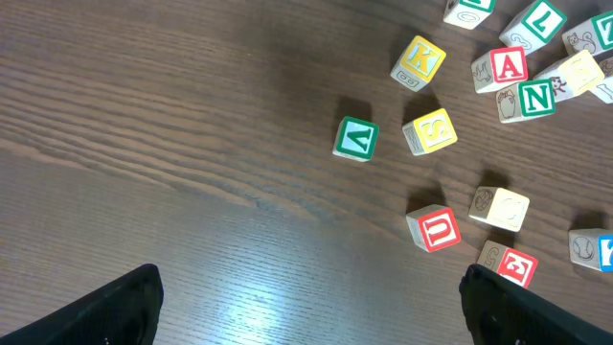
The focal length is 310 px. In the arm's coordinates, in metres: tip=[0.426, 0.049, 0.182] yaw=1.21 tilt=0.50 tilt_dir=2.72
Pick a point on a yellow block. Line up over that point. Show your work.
Yellow block: at (422, 58)
Spot straight below the gripper: (300, 220)
Gap right in the picture ~ 0.101 m
Gap up in the picture ~ 0.138 m
Picture right, in the arm's axes = (cos(yaw), sin(yaw)) = (cos(1.21), sin(1.21)) = (0.353, 0.936)
Picture up, in the arm's axes = (-sin(yaw), cos(yaw)) = (-0.936, 0.353)
Move = gap right * picture right + gap up * picture up = 0.101 * (0.353, 0.936) + 0.138 * (-0.936, 0.353) = (-0.094, 0.143) m
Target = tip + move = (0.426, 0.049) + (-0.094, 0.143) = (0.332, 0.192) m
Distance to move = sqrt((-0.094)**2 + 0.143**2) = 0.171 m
Already lined up (within 0.02 m)? 0.171 >= 0.02, so no
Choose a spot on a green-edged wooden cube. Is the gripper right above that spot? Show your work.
Green-edged wooden cube: at (358, 132)
Spot straight below the gripper: (300, 220)
Gap right in the picture ~ 0.046 m
Gap up in the picture ~ 0.075 m
Picture right, in the arm's axes = (cos(yaw), sin(yaw)) = (cos(1.21), sin(1.21)) = (0.353, 0.936)
Picture up, in the arm's axes = (-sin(yaw), cos(yaw)) = (-0.936, 0.353)
Move = gap right * picture right + gap up * picture up = 0.046 * (0.353, 0.936) + 0.075 * (-0.936, 0.353) = (-0.054, 0.070) m
Target = tip + move = (0.426, 0.049) + (-0.054, 0.070) = (0.372, 0.119) m
Distance to move = sqrt((-0.054)**2 + 0.070**2) = 0.088 m
Lined up (within 0.02 m)? 0.088 >= 0.02, so no
